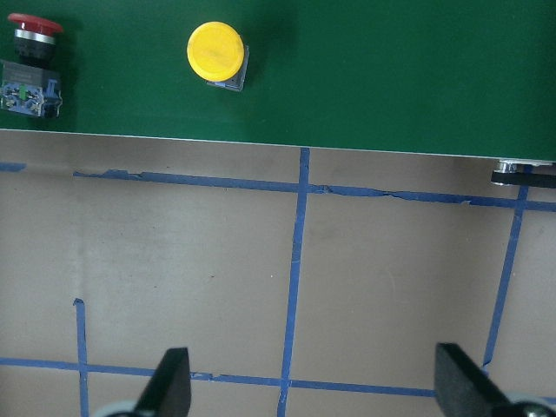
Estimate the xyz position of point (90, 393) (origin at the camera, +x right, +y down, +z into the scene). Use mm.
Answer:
(-233, 228, 495)

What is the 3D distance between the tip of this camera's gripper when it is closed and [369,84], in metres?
0.255

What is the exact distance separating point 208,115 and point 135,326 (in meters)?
0.274

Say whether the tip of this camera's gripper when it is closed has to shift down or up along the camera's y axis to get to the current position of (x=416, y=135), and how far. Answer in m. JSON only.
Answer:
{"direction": "up", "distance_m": 0.121}

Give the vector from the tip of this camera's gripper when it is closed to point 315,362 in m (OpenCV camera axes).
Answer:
(0.031, 0.126, 0.322)

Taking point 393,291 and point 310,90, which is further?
point 393,291

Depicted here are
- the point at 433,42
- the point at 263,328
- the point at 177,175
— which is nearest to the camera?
the point at 433,42

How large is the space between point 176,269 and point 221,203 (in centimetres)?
9.3

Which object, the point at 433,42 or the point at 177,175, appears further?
the point at 177,175

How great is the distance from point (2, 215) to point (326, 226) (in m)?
0.360

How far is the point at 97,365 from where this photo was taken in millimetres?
487

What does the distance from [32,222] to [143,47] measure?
0.246 meters

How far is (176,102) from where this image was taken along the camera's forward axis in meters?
0.350

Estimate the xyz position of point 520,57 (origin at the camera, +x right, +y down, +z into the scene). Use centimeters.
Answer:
(20.3, -12.7, 33.8)

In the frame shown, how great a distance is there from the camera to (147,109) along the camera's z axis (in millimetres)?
351

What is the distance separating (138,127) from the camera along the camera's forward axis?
35.4 centimetres

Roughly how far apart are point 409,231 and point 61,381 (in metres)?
0.454

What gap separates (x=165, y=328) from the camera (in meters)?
0.475

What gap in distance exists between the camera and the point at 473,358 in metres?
0.479

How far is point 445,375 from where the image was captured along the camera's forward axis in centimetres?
13.5

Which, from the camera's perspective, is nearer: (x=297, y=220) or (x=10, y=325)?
(x=297, y=220)

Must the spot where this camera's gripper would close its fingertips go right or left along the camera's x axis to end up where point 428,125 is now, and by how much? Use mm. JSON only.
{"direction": "right", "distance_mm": 117}

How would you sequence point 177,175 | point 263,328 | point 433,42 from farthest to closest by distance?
point 263,328 > point 177,175 > point 433,42

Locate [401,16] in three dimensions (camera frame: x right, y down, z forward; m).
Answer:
(0.101, -0.159, 0.333)

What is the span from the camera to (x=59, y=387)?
49.4 cm

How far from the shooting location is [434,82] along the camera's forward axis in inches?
13.53

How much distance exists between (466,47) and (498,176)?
0.130 m
